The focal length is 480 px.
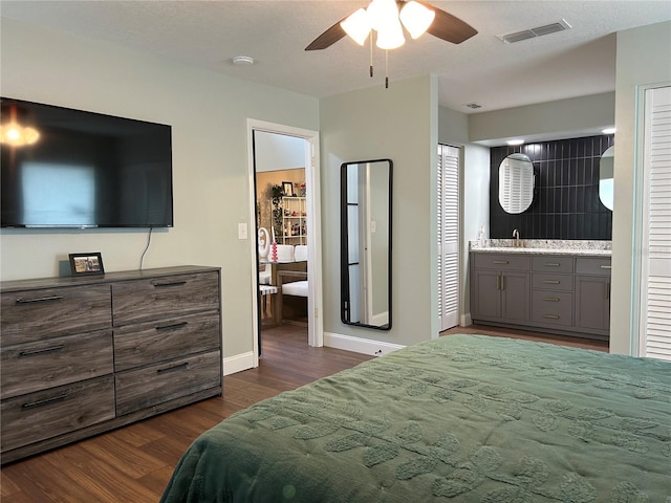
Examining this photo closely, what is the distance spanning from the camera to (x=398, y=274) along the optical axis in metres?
4.32

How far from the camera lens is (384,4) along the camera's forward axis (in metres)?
2.09

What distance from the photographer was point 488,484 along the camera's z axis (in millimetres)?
1082

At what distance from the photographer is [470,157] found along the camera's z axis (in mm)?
5789

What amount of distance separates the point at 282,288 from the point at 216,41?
3.26 meters

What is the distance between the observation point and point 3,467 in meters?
2.45

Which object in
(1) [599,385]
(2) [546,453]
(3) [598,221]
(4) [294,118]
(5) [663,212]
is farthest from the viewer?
(3) [598,221]

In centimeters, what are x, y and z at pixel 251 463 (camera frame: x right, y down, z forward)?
(-22, 56, 128)

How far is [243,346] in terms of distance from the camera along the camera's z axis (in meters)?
4.14

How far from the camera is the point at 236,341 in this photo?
161 inches

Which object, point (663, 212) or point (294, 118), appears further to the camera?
point (294, 118)

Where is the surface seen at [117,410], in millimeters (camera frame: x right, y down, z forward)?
(-1289, 941, 2867)

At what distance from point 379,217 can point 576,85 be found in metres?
2.21

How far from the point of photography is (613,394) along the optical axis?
5.26 ft

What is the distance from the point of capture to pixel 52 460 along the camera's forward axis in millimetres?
2539

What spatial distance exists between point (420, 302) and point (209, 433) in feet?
9.73

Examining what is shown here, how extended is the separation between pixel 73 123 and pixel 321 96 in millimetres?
2433

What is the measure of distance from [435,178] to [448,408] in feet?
9.54

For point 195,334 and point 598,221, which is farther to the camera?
point 598,221

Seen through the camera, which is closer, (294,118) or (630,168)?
(630,168)

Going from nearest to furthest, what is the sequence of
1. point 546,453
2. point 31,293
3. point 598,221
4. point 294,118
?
point 546,453, point 31,293, point 294,118, point 598,221

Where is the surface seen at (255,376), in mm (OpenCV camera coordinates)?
(-656, 1024, 3957)

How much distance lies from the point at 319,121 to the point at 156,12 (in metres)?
2.25
